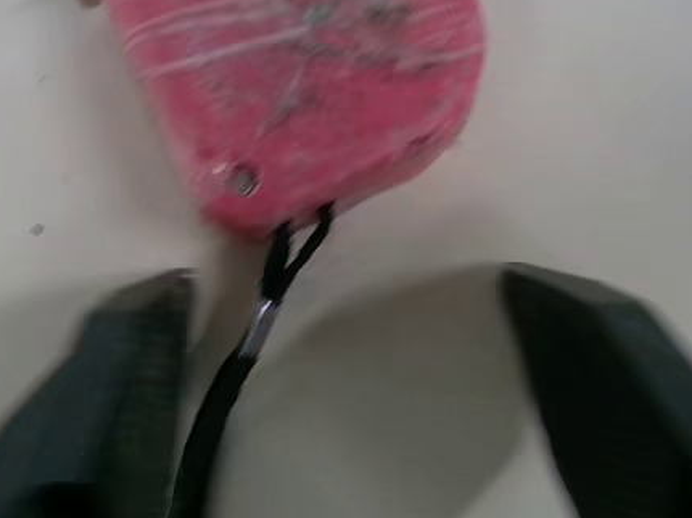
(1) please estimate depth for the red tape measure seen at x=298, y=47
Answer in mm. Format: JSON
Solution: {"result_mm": 101}
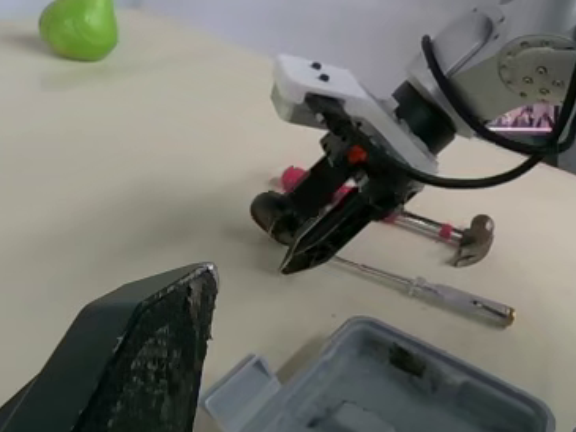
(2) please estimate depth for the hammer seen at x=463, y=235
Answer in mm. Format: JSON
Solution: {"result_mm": 459}
